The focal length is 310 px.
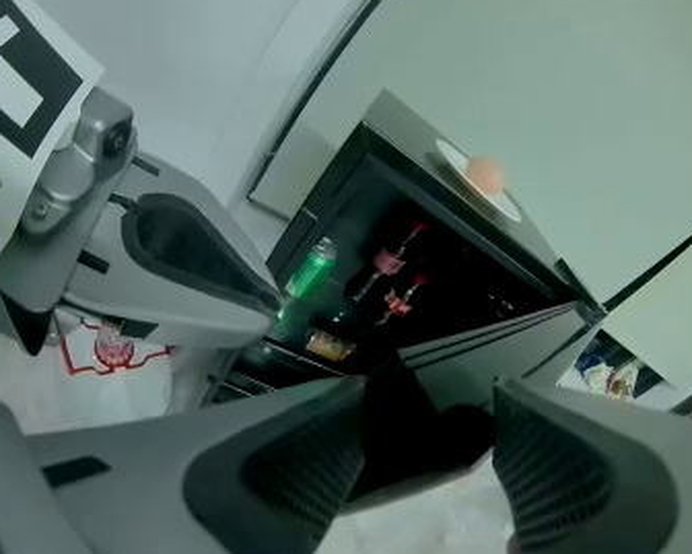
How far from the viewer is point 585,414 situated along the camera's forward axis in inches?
2.59

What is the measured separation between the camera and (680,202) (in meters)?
0.847

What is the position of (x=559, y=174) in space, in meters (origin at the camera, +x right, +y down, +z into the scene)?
(0.732, -0.346, 0.871)

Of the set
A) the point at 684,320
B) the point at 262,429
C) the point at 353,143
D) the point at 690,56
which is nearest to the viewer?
the point at 262,429

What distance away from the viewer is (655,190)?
2.742ft

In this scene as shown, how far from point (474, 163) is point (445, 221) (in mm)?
100

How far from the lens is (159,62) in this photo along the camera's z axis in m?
0.633

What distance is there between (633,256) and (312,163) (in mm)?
1492

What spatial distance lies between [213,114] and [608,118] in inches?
47.16

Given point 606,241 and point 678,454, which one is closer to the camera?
point 678,454

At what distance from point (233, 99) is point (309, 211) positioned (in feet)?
1.816

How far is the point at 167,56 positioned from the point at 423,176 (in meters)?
0.749

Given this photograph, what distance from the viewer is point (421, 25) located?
632mm

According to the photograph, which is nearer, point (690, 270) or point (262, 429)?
point (262, 429)

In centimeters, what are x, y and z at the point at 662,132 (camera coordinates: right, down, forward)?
(113.1, -49.5, 67.7)

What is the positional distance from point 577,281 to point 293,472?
421mm

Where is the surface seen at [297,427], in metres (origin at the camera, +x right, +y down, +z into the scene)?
(-0.014, 0.040, 0.083)

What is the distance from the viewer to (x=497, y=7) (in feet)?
1.834

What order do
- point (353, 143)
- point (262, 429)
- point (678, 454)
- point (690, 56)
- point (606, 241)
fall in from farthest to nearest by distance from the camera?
1. point (606, 241)
2. point (690, 56)
3. point (353, 143)
4. point (262, 429)
5. point (678, 454)

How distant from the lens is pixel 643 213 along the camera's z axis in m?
0.918

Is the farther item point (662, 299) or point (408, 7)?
point (662, 299)

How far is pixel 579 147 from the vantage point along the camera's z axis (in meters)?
0.789

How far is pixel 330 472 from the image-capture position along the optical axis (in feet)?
0.325
